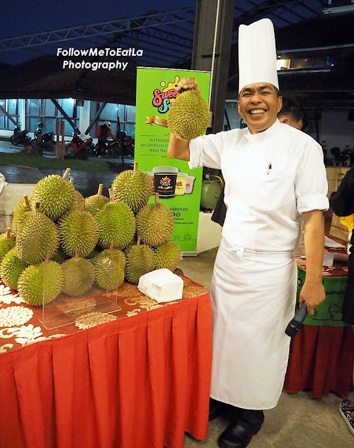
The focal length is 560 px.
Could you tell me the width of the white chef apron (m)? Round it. Approximately 0.4 m
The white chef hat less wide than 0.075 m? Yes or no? No
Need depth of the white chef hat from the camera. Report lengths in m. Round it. Approximately 2.6 m
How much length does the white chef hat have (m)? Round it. Approximately 0.3 m
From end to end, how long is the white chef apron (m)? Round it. Approximately 0.8 m
